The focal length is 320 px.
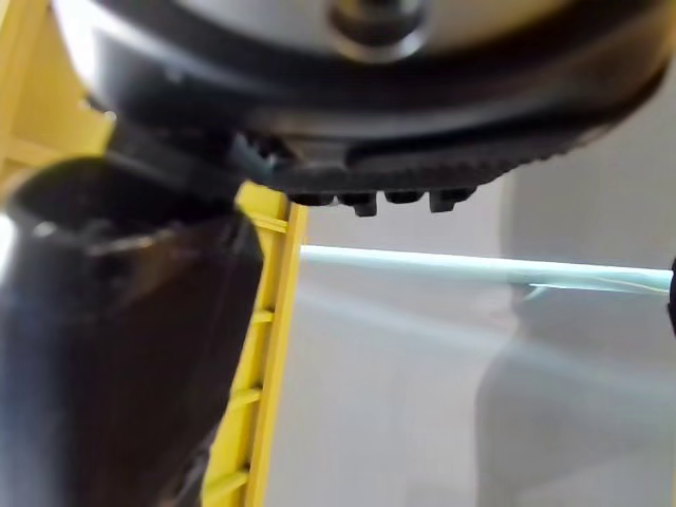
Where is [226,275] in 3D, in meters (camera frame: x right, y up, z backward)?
(-0.023, -0.003, -0.063)

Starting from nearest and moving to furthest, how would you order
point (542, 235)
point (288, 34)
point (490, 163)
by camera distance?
point (288, 34)
point (490, 163)
point (542, 235)

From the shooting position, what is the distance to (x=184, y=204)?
5.6 centimetres

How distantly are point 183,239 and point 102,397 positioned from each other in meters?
0.026

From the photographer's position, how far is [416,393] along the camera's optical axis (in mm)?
765

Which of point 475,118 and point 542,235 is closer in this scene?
point 475,118

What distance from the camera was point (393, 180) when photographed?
75 millimetres

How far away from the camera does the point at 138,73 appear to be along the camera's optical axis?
4.8 centimetres

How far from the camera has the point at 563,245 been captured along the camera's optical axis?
0.687 meters

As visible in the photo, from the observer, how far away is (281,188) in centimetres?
7.4

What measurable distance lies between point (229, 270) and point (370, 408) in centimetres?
82.8

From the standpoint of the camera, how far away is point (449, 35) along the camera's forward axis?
0.044m

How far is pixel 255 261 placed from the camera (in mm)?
70

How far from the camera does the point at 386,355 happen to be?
793 millimetres

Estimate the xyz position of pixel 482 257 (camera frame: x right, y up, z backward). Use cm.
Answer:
(31.2, 0.3, -73.4)

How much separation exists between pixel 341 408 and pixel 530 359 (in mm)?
462

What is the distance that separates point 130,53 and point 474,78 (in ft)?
0.168

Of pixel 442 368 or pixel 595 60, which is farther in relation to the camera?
pixel 442 368

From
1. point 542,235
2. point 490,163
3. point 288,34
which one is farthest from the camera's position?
point 542,235

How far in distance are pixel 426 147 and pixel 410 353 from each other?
0.768m

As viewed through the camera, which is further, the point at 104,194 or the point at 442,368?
the point at 442,368

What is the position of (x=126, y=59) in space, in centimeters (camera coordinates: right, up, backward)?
(-3.3, 3.0, -4.7)

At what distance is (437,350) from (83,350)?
0.782 meters
